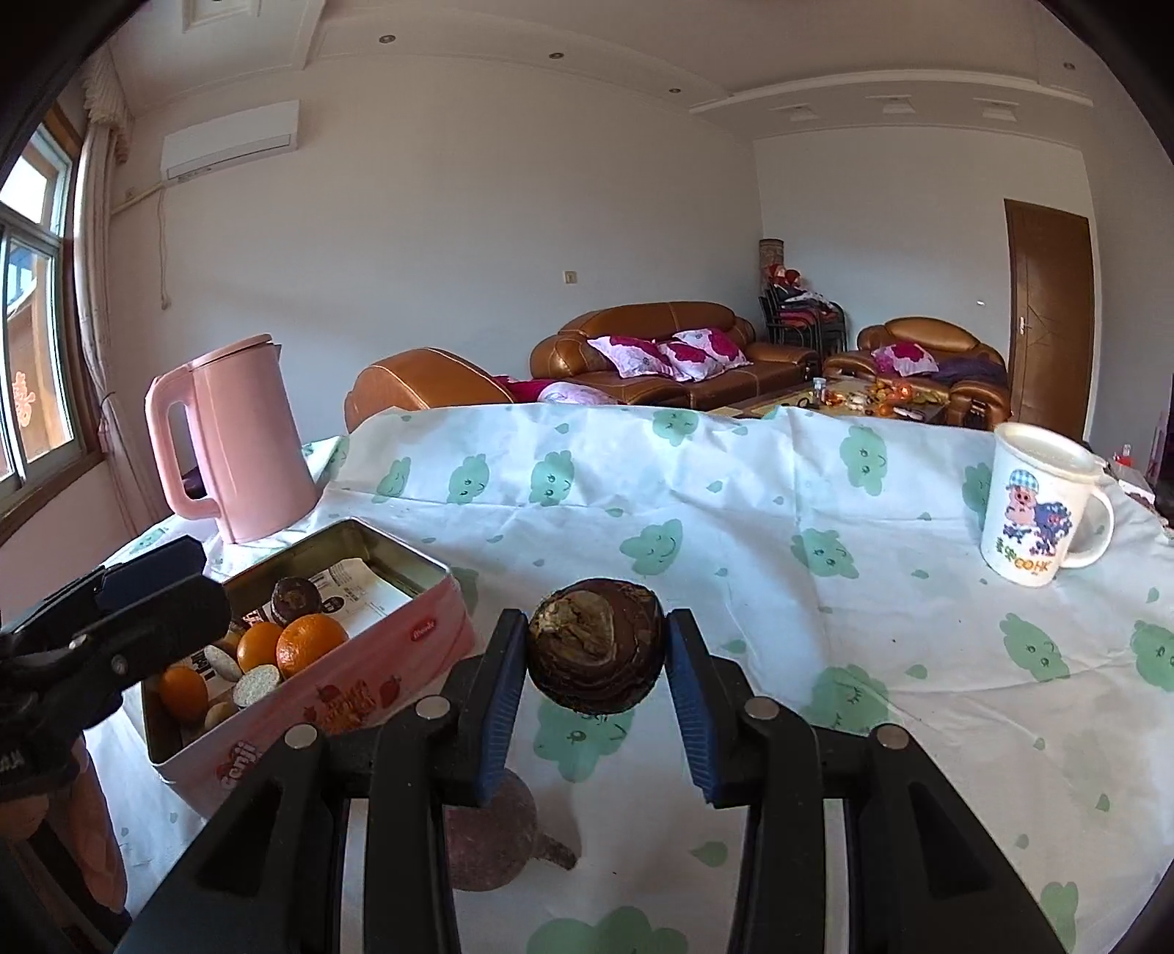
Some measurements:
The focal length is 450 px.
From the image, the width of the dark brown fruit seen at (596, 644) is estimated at 3 cm.
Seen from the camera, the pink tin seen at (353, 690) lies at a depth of 18 cm.
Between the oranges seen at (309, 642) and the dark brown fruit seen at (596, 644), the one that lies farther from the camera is the oranges.
